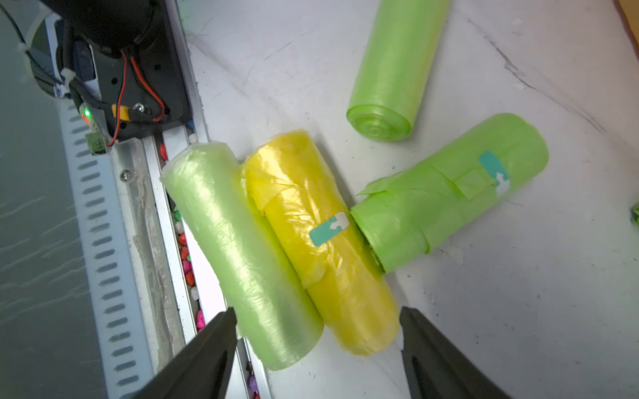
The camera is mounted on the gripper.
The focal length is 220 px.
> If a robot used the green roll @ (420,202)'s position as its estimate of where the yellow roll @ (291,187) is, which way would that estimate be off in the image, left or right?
right
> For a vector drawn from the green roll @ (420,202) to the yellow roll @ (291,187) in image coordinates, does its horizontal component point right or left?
left
